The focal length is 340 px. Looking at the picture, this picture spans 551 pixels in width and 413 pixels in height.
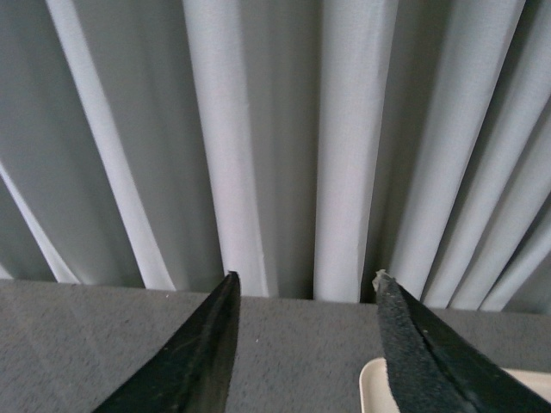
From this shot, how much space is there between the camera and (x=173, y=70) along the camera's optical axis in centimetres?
37.0

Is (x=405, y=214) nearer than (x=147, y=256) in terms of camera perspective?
Yes

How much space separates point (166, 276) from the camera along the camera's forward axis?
498mm

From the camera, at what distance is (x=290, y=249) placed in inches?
19.26

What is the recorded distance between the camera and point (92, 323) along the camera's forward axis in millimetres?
465

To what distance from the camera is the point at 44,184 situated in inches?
16.72

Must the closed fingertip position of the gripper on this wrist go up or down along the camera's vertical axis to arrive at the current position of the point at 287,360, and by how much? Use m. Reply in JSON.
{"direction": "down", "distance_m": 0.159}

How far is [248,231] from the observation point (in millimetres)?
439

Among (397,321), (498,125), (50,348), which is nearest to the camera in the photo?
(397,321)

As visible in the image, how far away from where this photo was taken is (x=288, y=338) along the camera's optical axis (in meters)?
0.444

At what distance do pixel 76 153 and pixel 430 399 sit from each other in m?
0.472

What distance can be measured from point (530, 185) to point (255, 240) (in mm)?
313

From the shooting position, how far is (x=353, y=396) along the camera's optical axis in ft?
1.229

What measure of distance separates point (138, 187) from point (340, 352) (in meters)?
0.318

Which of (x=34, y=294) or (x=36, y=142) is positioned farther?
(x=34, y=294)

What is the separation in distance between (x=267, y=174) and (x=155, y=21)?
0.193m

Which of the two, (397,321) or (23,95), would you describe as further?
(23,95)

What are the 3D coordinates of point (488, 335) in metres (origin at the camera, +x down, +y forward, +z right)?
(0.162, 0.447, 0.281)

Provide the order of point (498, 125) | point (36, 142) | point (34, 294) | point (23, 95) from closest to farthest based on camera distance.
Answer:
1. point (498, 125)
2. point (23, 95)
3. point (36, 142)
4. point (34, 294)

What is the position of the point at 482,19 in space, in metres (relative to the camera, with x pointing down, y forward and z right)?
(-0.158, 0.279, 0.170)

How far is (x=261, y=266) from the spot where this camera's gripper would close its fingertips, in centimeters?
37.6

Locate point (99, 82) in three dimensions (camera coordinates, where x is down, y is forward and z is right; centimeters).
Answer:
(-12.7, 33.3, -17.1)

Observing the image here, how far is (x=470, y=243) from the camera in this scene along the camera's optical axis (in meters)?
0.402

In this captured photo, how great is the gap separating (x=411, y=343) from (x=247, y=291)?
44.7 cm

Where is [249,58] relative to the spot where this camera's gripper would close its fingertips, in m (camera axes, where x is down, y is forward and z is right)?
(-0.163, 0.215, -0.032)

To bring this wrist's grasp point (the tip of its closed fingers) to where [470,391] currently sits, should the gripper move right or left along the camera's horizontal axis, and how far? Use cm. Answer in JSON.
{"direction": "right", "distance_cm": 2.5}

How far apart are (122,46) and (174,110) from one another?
0.084m
